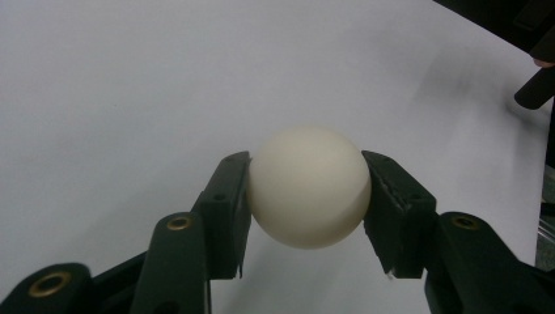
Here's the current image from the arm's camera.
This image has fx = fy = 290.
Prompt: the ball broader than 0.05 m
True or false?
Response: false

